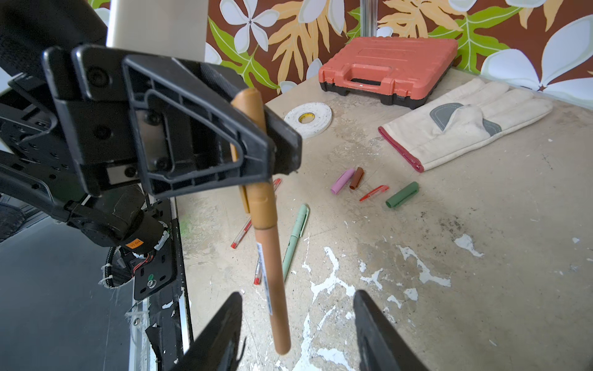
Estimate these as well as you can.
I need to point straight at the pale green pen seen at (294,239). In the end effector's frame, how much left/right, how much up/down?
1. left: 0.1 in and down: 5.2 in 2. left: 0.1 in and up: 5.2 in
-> 1
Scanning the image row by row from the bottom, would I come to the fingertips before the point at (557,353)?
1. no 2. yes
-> 1
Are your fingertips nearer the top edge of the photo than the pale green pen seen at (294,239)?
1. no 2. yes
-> 1
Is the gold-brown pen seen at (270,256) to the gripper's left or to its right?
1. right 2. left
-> 2
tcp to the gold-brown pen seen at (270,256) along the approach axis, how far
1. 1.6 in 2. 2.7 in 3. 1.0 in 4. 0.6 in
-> 4
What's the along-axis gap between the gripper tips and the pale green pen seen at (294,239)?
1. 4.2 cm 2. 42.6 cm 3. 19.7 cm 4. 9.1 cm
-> 3
